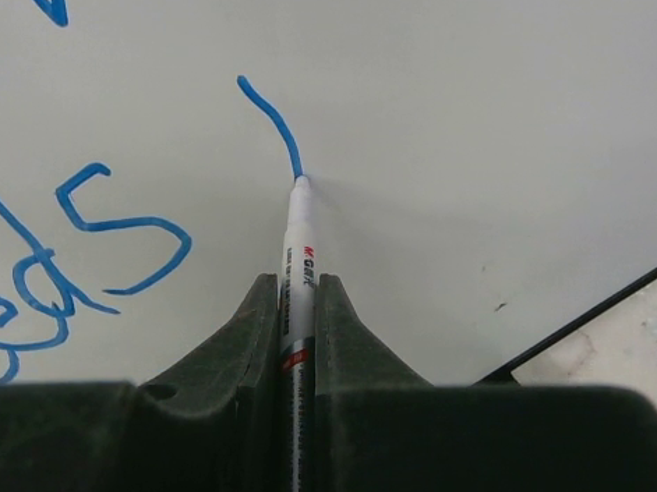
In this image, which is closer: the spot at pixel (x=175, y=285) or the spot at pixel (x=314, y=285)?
spot at pixel (x=314, y=285)
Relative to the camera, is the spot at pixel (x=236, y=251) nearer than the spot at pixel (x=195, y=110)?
No.
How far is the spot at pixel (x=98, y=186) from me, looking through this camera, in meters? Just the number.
0.178
